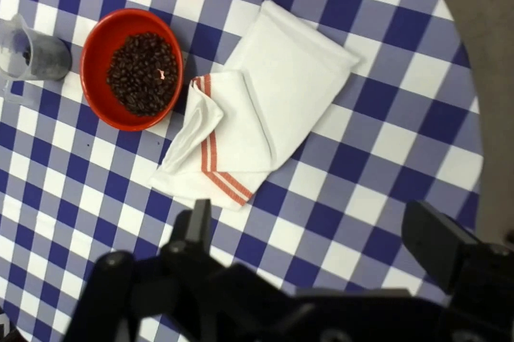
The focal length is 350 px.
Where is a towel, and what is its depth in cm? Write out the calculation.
Position in the image: (296, 81)
Endpoints: (182, 199), (310, 25)
Apparent size = sqrt((310 - 182)^2 + (199 - 25)^2) = 216 px
Actual size ≈ 30.6 cm
Depth = focal length * actual size / apparent size = 350 * 30.6 / 216 = 49.6 cm
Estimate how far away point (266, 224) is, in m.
0.52
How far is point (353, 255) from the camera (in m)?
0.49
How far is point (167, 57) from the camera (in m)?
0.50
